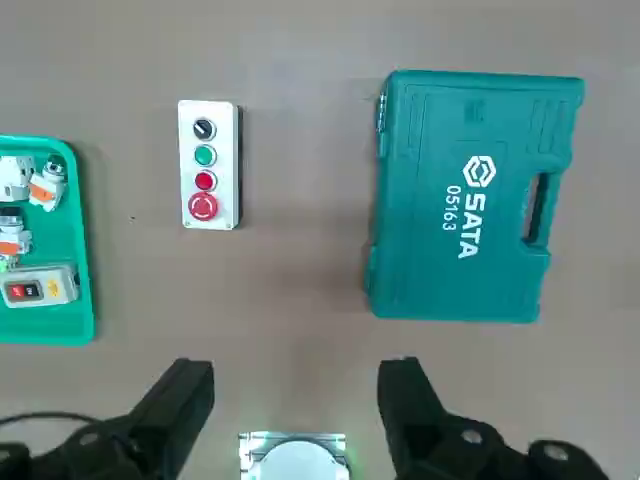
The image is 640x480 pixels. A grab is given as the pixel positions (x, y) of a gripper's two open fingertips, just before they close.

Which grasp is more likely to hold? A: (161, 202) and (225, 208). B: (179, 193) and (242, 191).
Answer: B

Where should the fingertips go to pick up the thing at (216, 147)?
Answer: [[178, 168], [243, 179]]

